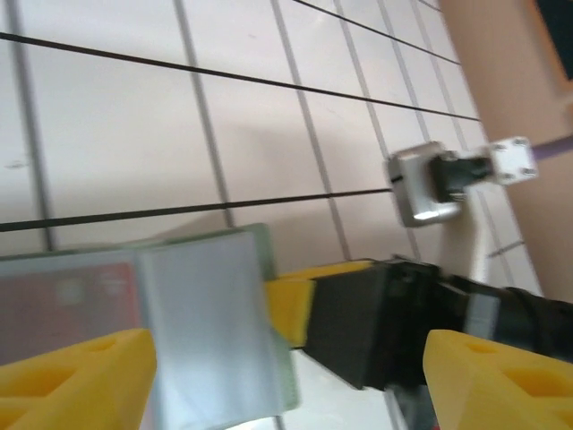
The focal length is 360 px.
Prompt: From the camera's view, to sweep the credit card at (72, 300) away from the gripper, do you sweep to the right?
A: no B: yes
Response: A

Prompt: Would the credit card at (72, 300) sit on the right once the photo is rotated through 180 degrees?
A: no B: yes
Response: B

